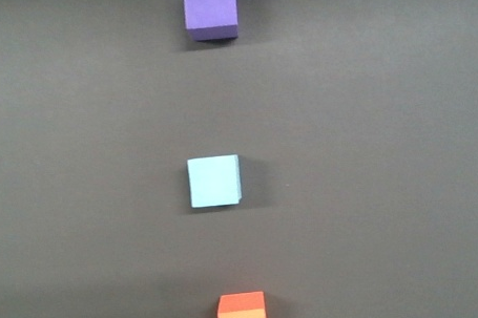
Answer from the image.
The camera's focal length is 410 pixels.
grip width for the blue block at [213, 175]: 6.1 cm
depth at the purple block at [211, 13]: 48.2 cm
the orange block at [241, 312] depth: 52.7 cm
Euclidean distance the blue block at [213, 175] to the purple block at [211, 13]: 19.4 cm
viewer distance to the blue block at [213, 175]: 49.2 cm
